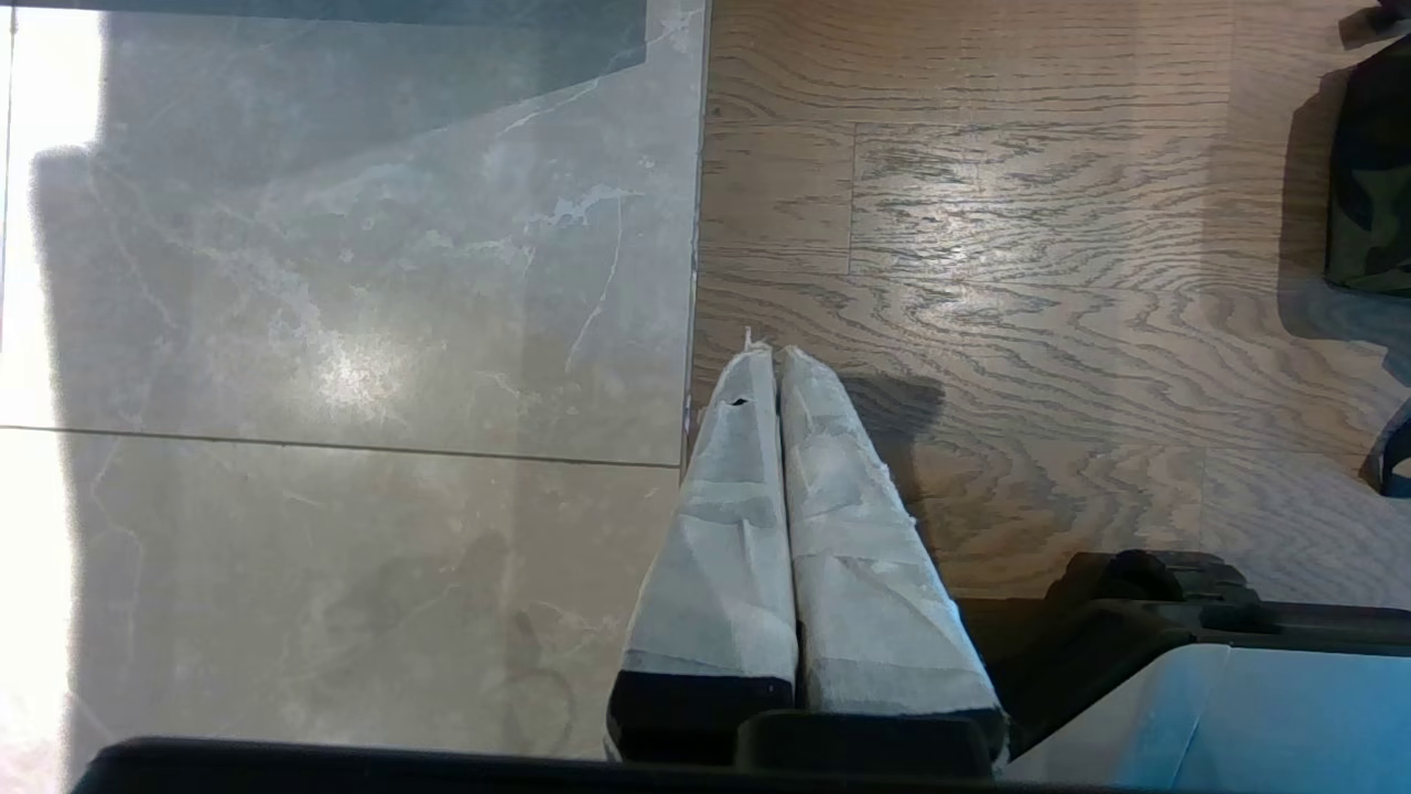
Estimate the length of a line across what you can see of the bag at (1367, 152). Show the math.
Real size ~ 19.1 cm
Opposite edges: (1367, 58), (1367, 291)
Size in pixels = 291 - 58 = 233 px
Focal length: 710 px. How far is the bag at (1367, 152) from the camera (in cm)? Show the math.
Depth = focal length * real size / size in pixels = 710 * 19.1 / 233 = 58.2 cm
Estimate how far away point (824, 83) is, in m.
0.598
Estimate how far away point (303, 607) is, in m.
0.617
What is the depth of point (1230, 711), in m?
0.347
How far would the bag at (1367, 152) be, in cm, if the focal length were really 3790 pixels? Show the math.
Depth = focal length * real size / size in pixels = 3790 * 19.1 / 233 = 310.7 cm
